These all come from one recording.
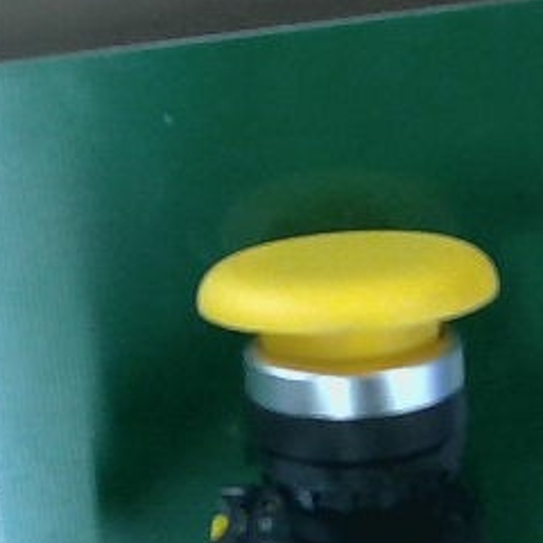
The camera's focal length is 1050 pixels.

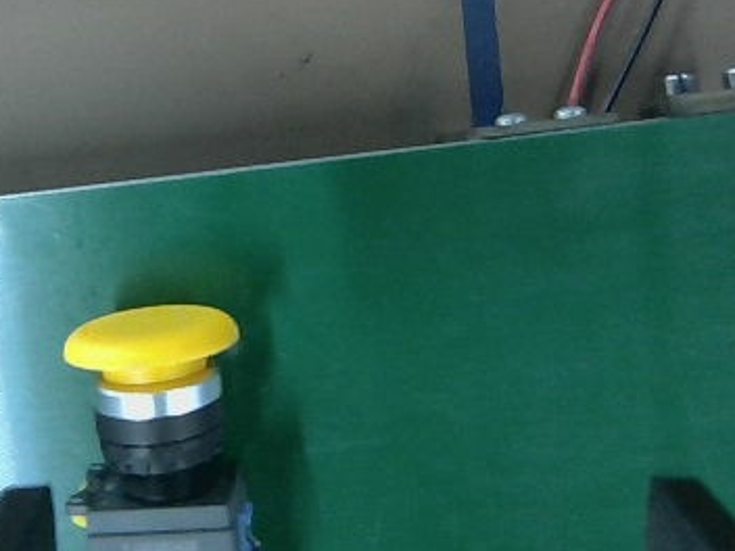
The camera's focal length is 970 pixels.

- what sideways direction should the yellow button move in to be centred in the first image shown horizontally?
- left
